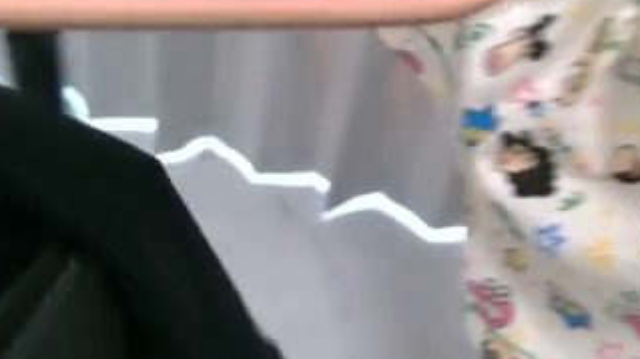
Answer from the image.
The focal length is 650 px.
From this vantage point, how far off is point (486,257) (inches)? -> 22.1 inches.
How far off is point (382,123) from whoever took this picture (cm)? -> 121.3 centimetres.
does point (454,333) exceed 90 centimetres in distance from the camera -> Yes.
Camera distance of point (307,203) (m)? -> Around 1.416 metres.
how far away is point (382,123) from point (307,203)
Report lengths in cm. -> Best guess: 29.2 centimetres.
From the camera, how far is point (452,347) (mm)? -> It's roughly 1260 millimetres from the lens.
